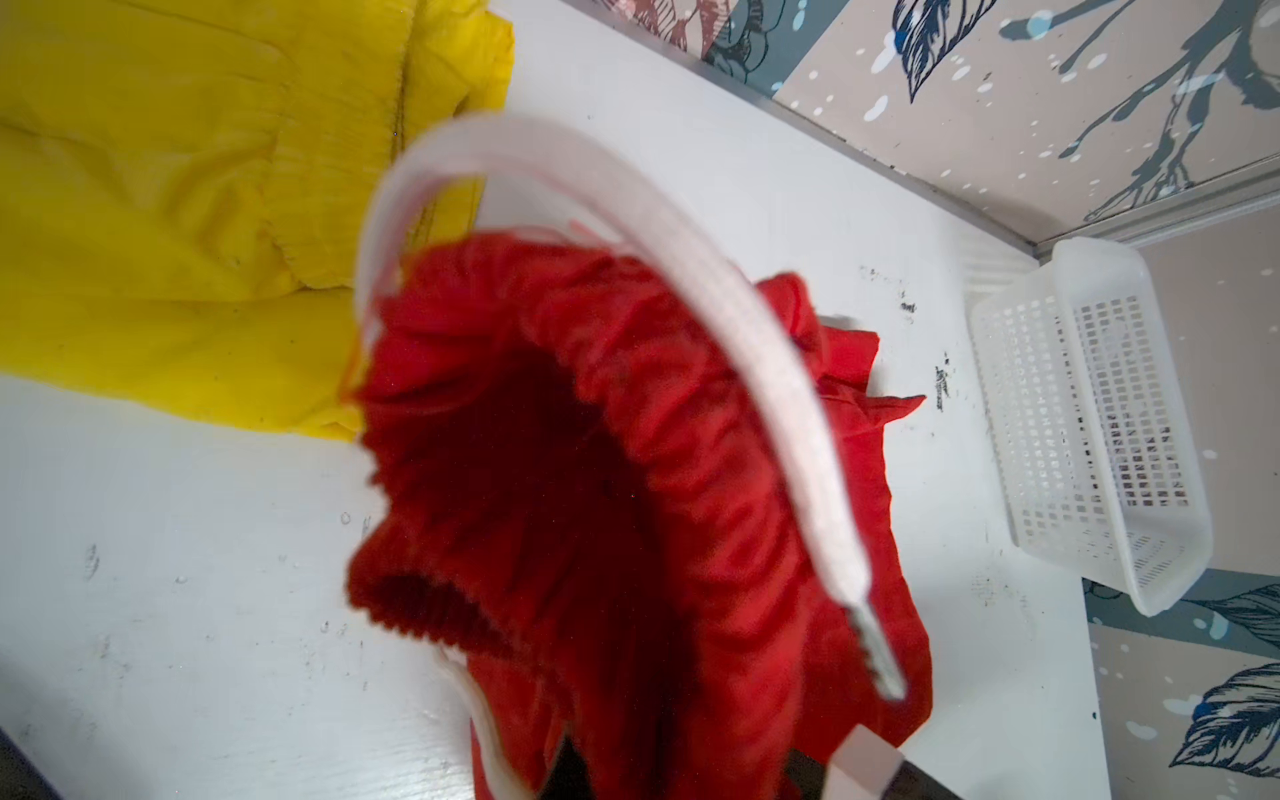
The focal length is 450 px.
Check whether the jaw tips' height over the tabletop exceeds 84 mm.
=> yes
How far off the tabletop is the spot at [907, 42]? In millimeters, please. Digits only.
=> 79
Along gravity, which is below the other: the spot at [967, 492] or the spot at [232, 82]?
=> spot at [967, 492]
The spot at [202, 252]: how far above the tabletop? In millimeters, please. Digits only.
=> 42
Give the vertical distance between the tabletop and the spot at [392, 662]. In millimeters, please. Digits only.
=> 0
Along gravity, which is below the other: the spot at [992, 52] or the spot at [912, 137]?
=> spot at [912, 137]
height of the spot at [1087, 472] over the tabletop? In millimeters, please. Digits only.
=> 90
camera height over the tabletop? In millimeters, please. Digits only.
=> 280
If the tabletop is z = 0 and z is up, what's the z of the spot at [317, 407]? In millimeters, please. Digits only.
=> 23
